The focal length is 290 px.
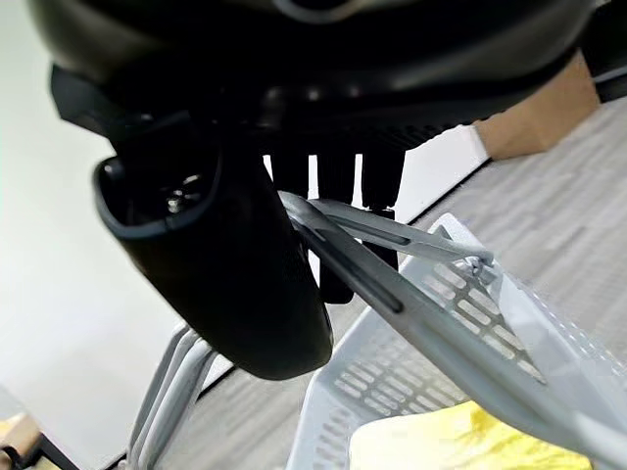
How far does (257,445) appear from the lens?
110.4cm

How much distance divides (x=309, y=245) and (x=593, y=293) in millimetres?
1102

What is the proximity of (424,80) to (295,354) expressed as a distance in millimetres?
63

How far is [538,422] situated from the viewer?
7.1cm

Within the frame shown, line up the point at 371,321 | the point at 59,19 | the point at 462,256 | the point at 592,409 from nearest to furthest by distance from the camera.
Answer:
the point at 59,19
the point at 592,409
the point at 462,256
the point at 371,321

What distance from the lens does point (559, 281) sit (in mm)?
946

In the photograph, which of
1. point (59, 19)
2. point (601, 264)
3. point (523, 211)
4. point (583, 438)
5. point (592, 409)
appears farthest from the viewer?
point (523, 211)

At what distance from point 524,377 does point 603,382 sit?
7.7 centimetres

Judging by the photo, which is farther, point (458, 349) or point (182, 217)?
point (458, 349)

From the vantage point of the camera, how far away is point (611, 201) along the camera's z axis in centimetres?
109.9

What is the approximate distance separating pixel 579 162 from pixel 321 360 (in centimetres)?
201.9

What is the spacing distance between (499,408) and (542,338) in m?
0.080

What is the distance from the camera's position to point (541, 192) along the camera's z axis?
4.894 feet

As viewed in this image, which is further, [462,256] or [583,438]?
[462,256]

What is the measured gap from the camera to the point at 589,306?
31.52 inches

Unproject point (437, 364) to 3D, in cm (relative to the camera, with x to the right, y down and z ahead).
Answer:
(3.1, 3.0, 7.4)

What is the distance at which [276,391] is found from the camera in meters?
1.327

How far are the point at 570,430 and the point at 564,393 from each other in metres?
0.057

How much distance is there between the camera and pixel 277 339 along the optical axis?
0.068m

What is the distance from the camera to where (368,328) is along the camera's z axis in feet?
1.145

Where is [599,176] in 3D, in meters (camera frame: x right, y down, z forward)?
(1.256, -0.294, 1.284)

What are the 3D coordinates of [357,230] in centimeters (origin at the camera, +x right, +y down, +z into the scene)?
(1.6, -0.5, 10.7)

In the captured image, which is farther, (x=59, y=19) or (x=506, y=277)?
(x=506, y=277)
